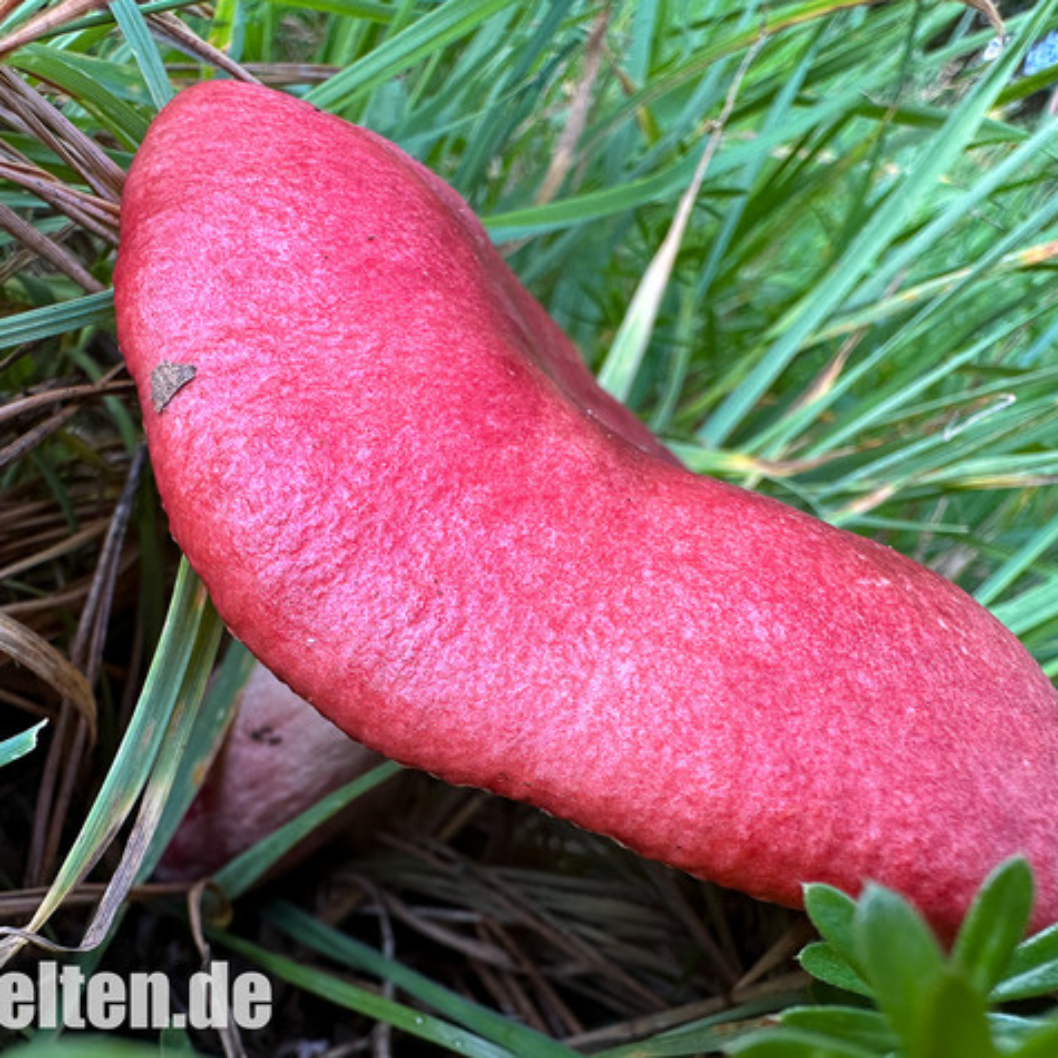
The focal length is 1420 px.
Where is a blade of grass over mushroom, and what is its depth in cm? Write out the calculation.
Pixel: (145, 733)
Endpoints: (34, 929), (208, 600)
Size in pixels = √((208 − 34)² + (929 − 600)²) = 372 px
Real size ≈ 3.5 cm
Distance = focal length × real size / size in pixels = 1420 × 3.5 / 372 = 13.4 cm
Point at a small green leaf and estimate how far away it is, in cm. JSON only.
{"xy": [896, 956], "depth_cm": 8.7}
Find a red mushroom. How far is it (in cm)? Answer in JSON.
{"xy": [553, 555], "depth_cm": 11.2}
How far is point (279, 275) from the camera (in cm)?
11.8
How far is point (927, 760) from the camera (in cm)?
11.2
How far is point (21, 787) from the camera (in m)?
0.172
